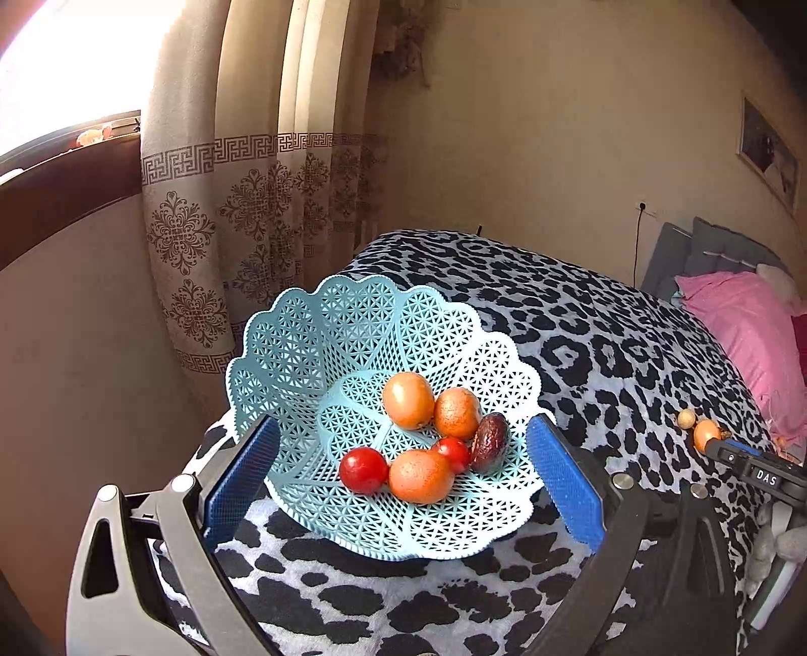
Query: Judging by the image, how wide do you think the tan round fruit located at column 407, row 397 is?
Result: approximately 3.5 centimeters
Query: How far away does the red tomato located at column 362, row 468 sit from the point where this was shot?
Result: approximately 16.7 centimeters
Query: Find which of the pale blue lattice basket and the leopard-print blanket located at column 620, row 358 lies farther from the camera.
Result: the leopard-print blanket
